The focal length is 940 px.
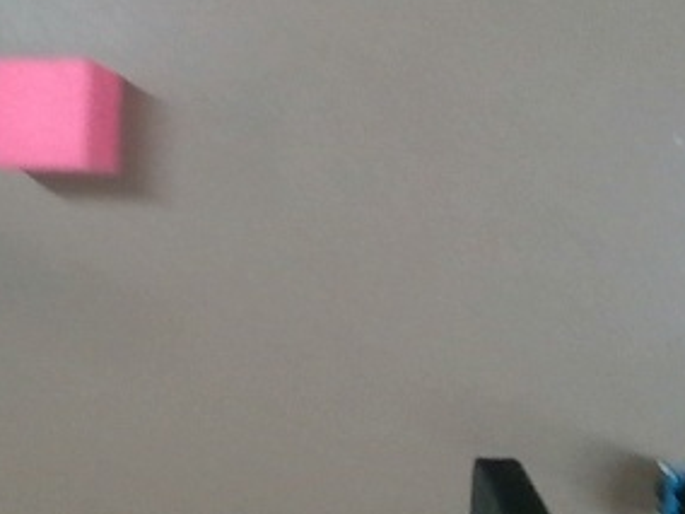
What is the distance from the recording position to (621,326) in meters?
0.53

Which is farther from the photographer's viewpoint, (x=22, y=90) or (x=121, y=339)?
(x=121, y=339)

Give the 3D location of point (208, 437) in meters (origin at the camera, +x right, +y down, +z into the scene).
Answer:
(-0.078, 0.103, 0.546)

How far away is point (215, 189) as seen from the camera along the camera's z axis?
0.54m

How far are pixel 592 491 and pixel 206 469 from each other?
0.700 feet

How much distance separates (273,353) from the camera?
542 millimetres

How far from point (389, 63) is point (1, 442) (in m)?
0.32

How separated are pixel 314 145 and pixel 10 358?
0.22 metres

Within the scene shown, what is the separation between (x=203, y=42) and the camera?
1.757 feet

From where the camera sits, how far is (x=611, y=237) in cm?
52.9

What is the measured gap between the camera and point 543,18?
1.721ft

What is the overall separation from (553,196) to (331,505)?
21.3 cm

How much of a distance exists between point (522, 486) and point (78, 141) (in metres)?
0.39

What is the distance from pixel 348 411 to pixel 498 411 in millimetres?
82

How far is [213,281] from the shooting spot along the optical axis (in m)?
0.54

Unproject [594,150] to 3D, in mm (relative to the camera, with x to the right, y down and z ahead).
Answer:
(138, -60, 527)

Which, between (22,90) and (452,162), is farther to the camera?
(452,162)

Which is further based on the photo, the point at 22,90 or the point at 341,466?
the point at 341,466

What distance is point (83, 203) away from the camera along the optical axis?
0.54m

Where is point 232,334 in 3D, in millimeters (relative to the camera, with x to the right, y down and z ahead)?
(-64, 43, 543)

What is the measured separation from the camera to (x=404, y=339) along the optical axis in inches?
21.17
